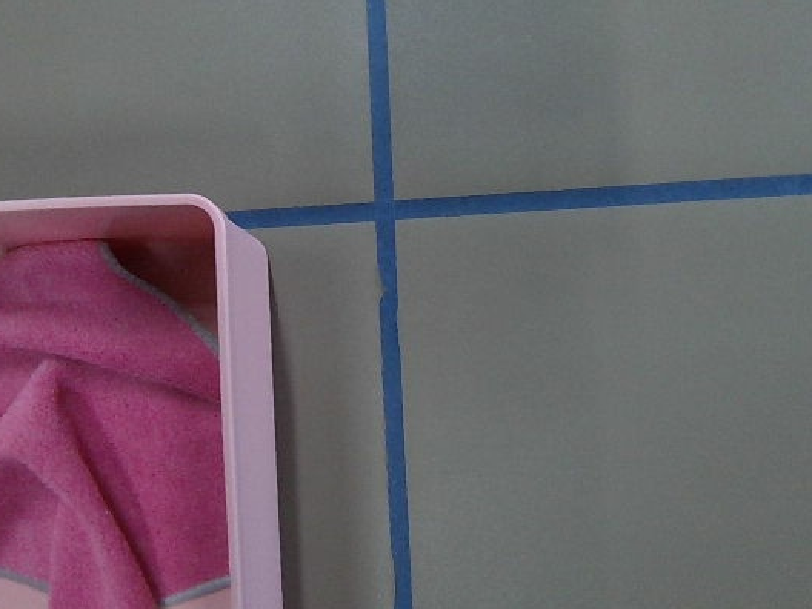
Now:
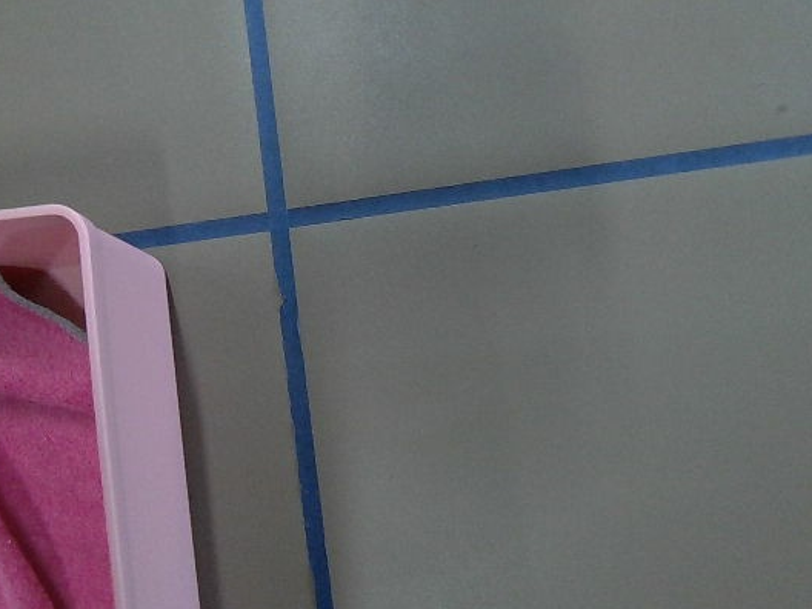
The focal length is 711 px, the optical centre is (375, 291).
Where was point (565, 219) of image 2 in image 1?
[677, 232]
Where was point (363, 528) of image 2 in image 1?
[449, 522]
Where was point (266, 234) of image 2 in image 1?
[372, 224]
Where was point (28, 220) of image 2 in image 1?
[161, 206]
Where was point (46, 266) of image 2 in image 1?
[146, 240]
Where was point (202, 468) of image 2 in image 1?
[292, 451]
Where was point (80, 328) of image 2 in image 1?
[183, 306]
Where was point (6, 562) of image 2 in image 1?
[103, 530]
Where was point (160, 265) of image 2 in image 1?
[264, 248]
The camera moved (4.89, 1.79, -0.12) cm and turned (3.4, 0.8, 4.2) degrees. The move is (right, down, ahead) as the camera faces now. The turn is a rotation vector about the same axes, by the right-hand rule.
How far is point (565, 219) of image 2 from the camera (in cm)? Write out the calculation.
Same point in image 1: (677, 232)
Lens distortion: small
Without the rotation = (677, 232) rotated by (-3.4, -0.8, -4.2) degrees = (661, 253)
Shift in x = 661 − 565 = 96 px
Pixels from centre = 661 − 375 = 286 px
Depth = (focal length × move right − pixels from centre × move ahead) / shift = (711 × 4.89 − 286 × (-0.12)) / 96 = (3476.79 − (-34.32)) / 96 = 3511.11 / 96 = 36.6 cm
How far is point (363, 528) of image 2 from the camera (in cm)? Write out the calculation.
Same point in image 1: (449, 522)
Lens distortion: small
Without the rotation = (449, 522) rotated by (-3.4, -0.8, -4.2) degrees = (459, 563)
Shift in x = 459 − 363 = 96 px
Pixels from centre = 459 − 375 = 84 px
Depth = (focal length × move right − pixels from centre × move ahead) / shift = (711 × 4.89 − 84 × (-0.12)) / 96 = (3476.79 − (-10.08)) / 96 = 3486.87 / 96 = 36.3 cm
